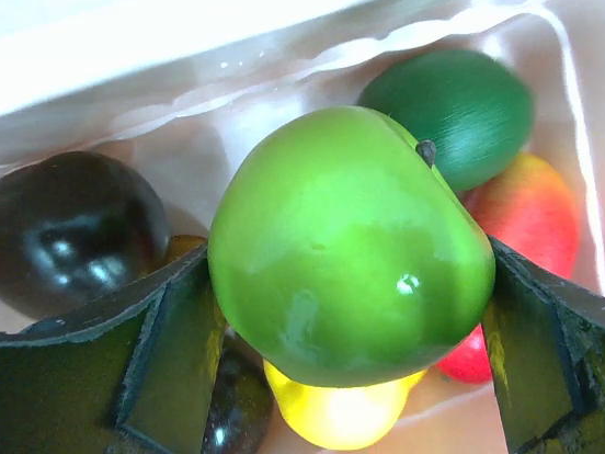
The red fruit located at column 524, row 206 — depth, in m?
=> 0.196 m
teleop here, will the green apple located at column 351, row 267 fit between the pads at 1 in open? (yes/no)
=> no
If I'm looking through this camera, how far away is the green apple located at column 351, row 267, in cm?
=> 9.2 cm
